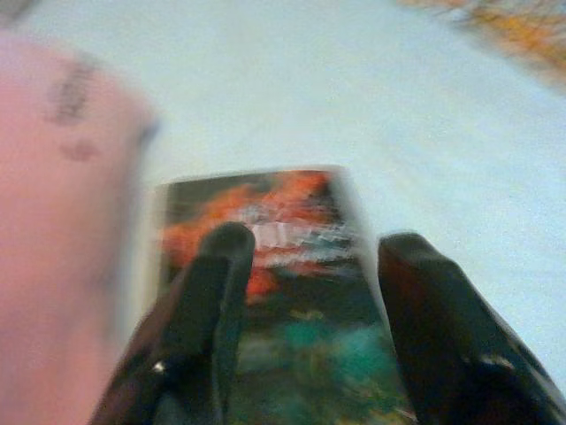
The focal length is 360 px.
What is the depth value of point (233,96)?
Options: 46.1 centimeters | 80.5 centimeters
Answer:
46.1 centimeters
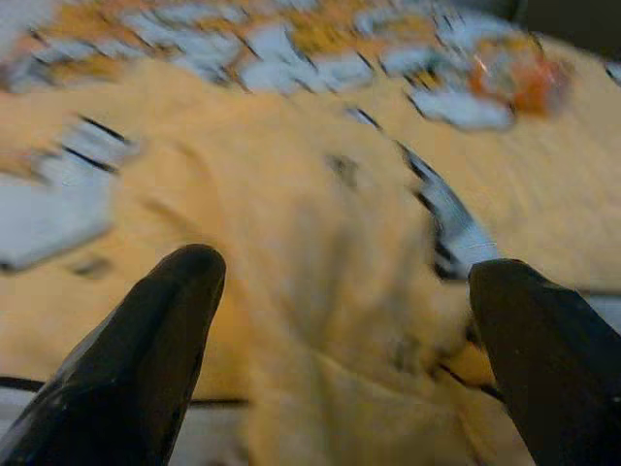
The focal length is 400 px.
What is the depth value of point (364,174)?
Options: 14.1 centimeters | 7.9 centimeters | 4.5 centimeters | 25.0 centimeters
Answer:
25.0 centimeters
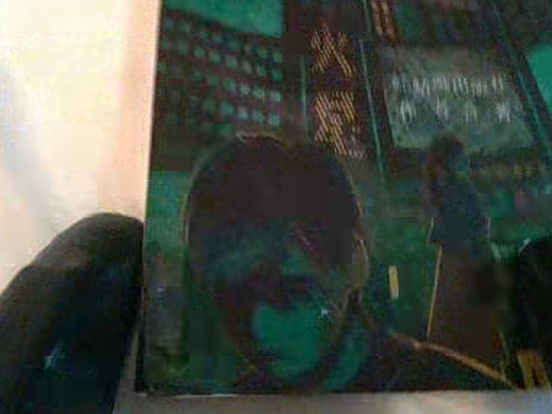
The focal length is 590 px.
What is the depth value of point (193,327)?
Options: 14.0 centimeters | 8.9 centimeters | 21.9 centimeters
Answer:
8.9 centimeters
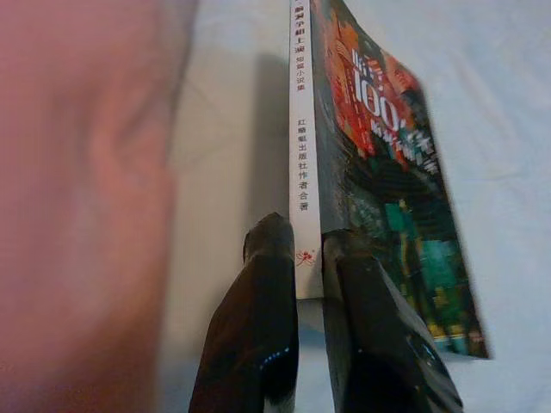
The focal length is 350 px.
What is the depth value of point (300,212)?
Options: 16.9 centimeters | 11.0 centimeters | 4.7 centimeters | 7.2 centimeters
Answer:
11.0 centimeters
